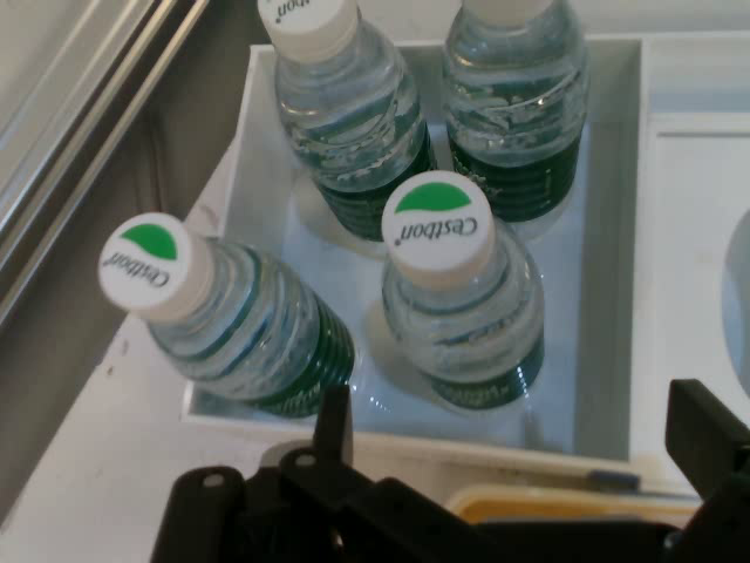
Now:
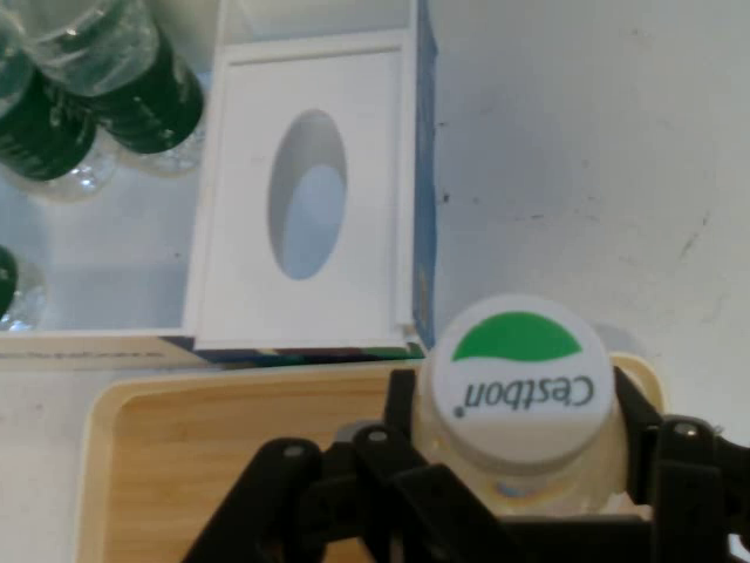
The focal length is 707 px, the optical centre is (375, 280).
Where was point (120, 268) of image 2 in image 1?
hidden
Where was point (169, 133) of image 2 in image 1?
[547, 203]
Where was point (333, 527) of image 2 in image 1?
moved
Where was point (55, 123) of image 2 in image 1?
hidden
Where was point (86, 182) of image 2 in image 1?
hidden
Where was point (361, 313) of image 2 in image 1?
out of view
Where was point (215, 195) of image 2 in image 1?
[651, 295]
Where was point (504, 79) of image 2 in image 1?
out of view
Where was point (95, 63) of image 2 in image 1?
[540, 135]
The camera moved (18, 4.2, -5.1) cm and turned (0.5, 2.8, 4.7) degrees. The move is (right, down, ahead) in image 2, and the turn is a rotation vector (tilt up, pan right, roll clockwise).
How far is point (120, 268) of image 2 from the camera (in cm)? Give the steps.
Same point in image 1: hidden, so can't triangulate
Depth by eye: about 43.9 cm
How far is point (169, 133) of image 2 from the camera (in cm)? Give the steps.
Same point in image 1: (547, 203)
Lens distortion: small
Without the rotation = (547, 203) rotated by (-0.5, -2.8, -4.7) degrees = (504, 198)
Disparity in x = 504 - 169 = 335 px
Pixels from centre = 504 - 375 = 129 px
Depth = (focal length * move right - pixels from centre * move ahead) / disparity = (707 * 18 - 129 * (-5.1)) / 335 = (12726 - (-657.9)) / 335 = 13383.9 / 335 = 40.0 cm
